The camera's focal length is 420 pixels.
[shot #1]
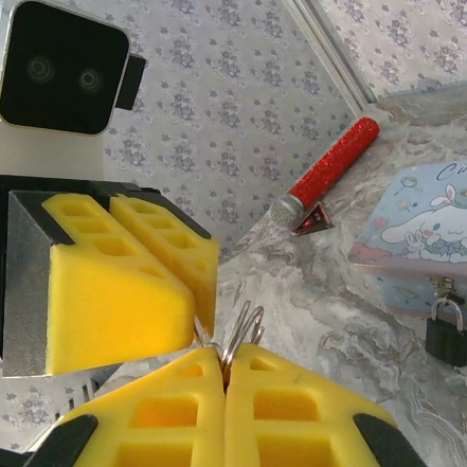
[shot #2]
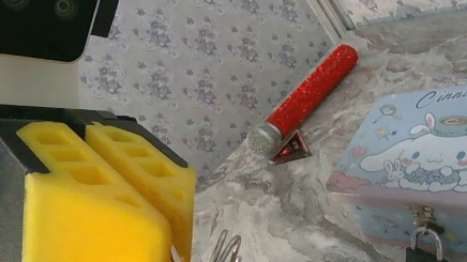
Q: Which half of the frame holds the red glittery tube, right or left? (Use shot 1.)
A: Right
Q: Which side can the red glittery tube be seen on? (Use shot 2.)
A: Right
